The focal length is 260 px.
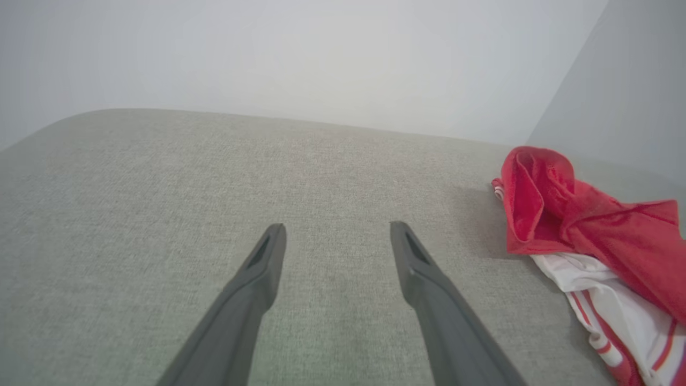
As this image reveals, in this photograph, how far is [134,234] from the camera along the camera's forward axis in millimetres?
187

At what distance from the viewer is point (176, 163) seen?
0.848 feet

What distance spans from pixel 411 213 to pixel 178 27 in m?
0.551

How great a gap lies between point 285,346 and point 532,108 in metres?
0.758

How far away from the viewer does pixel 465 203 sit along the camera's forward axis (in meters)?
0.260

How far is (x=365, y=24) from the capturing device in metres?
0.499

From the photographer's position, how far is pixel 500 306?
181 mm

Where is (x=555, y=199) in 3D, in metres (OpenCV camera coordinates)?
(0.166, -0.004, 0.201)

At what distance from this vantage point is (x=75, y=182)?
0.740ft

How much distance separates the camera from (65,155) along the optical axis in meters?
0.259

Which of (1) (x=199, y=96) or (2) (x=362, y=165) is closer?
(2) (x=362, y=165)

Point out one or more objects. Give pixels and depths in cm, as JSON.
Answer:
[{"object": "jersey", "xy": [562, 215], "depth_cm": 19.8}]

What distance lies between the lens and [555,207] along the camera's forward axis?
201 millimetres

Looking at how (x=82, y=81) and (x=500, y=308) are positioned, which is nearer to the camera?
(x=500, y=308)

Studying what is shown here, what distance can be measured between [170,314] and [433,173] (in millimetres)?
271

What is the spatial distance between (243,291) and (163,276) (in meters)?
0.128

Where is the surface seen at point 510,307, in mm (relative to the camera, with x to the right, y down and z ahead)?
(117, 73, 182)

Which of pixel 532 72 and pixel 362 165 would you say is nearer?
pixel 362 165
